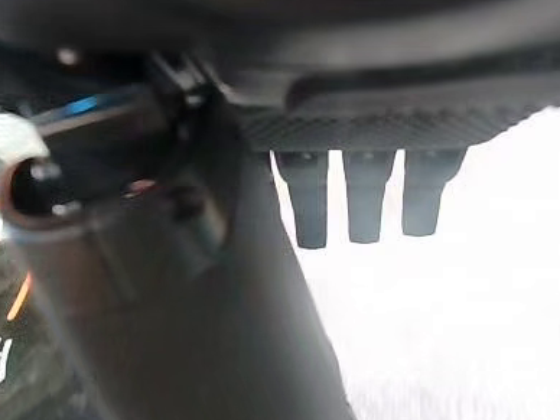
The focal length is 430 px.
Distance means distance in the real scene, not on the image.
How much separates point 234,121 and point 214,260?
0.02 meters

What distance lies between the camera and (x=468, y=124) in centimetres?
6.7

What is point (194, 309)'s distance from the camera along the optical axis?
64 millimetres

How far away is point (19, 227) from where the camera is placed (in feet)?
0.19

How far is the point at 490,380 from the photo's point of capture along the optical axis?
0.40 m

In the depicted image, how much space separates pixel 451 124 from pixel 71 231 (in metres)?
0.06

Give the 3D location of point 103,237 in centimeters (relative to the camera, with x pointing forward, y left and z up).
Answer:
(5.8, 2.2, -0.4)

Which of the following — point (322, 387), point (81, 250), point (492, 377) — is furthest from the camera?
point (492, 377)

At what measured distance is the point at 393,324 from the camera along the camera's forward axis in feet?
1.59

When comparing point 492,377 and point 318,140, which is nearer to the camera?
point 318,140

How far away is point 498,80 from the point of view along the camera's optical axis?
0.05m

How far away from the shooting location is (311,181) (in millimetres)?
108

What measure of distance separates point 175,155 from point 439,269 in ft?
1.63

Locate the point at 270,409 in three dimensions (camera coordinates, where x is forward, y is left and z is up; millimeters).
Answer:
(73, 2, -35)

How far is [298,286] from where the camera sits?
3.02 inches

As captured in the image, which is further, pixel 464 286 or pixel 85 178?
pixel 464 286

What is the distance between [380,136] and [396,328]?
1.476ft

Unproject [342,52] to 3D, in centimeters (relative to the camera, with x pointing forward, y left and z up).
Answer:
(5.4, -0.8, 1.8)

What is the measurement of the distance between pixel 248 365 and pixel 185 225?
0.084 feet

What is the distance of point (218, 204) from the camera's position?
0.06m

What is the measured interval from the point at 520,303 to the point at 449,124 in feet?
1.50

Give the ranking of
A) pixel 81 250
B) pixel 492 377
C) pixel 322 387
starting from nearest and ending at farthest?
pixel 81 250, pixel 322 387, pixel 492 377
